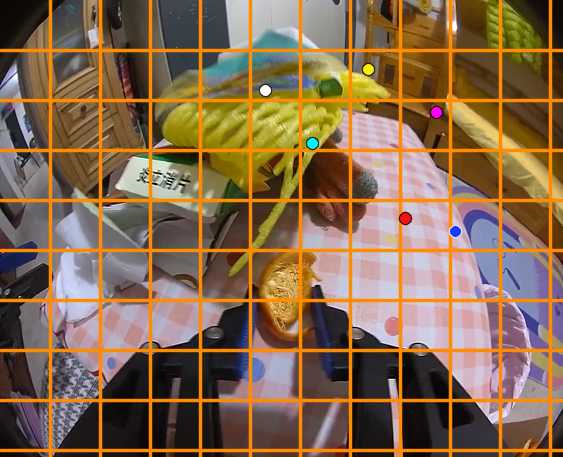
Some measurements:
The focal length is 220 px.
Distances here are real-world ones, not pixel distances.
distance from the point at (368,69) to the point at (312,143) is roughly 50.4 inches
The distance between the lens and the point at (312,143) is 3.1 inches.
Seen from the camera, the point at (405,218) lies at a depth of 6.7 inches.
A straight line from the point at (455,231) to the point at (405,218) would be 2.4 inches long.
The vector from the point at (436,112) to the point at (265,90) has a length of 48.4 inches.
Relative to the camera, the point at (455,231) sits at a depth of 6.4 inches.
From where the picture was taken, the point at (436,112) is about 30.9 inches away.
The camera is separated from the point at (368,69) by 34.0 inches.
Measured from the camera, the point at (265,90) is 3.0 inches away.
